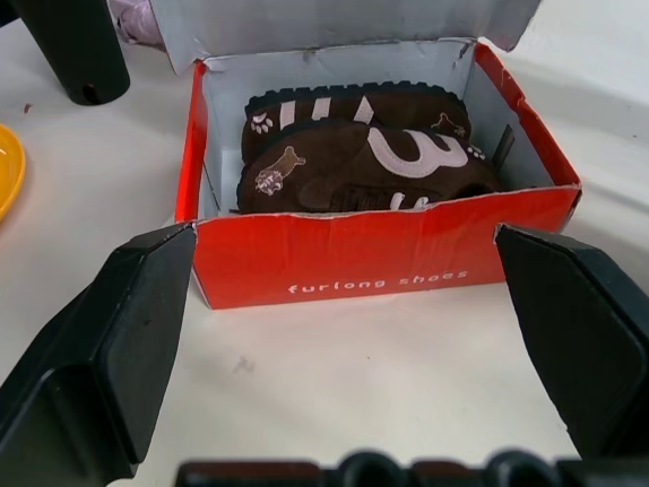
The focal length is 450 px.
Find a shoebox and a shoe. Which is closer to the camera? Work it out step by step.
Shoebox: at (261, 18), depth ≈ 26.9 cm
Shoe: at (329, 165), depth ≈ 23.0 cm
Comparison: 23.0 < 26.9
Answer: shoe
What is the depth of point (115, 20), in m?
0.431
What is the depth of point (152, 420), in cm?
7.4
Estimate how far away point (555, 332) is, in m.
0.079
